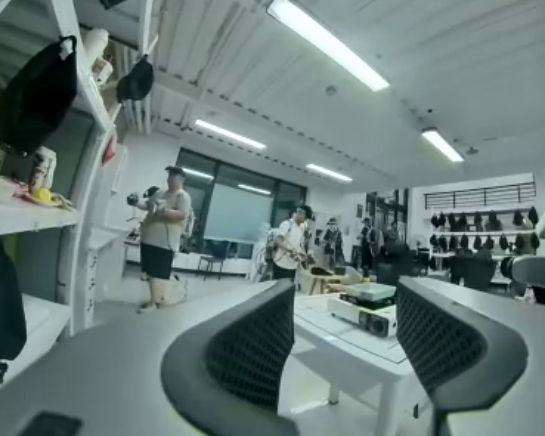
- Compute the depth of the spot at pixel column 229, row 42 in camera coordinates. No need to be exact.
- About 2.0m.
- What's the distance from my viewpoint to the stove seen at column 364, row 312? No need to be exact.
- About 0.8m.
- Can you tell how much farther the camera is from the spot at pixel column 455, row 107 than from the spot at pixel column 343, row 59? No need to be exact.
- About 0.5m.
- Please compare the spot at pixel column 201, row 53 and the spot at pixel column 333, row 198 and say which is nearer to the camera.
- The spot at pixel column 201, row 53.
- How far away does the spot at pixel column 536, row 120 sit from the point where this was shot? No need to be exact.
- About 1.4m.
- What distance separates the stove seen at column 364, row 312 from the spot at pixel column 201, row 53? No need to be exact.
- About 3.0m.
